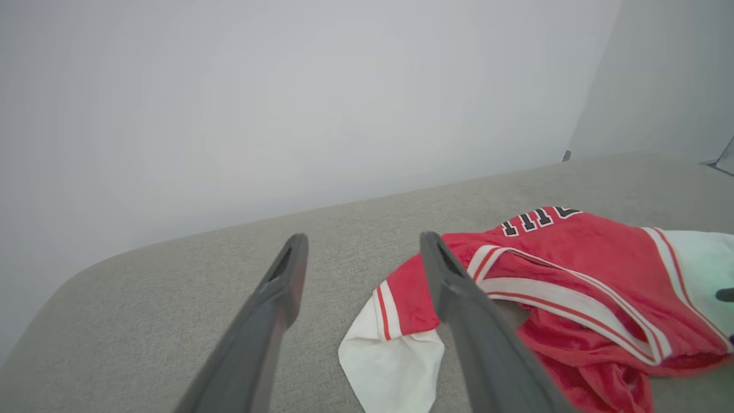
Q1. Do you think the spot at pixel (188, 164) or the spot at pixel (413, 308) is closer to the camera?
A1. The spot at pixel (413, 308).

Q2. Could you tell me how far apart the spot at pixel (413, 308) and the spot at pixel (152, 306) really are? Round it. Write numbers in words.
A2. Twenty-eight centimetres.

Q3. Can you see whether the spot at pixel (152, 306) or the spot at pixel (324, 137) is farther from the camera?
A3. The spot at pixel (324, 137).

Q4. The spot at pixel (387, 340) and the spot at pixel (269, 120): which is further from the camera?
A4. The spot at pixel (269, 120).

Q5. Find the distance between the spot at pixel (121, 90) and the camera. Round it. Write numbers in words.
A5. Thirty-six centimetres.

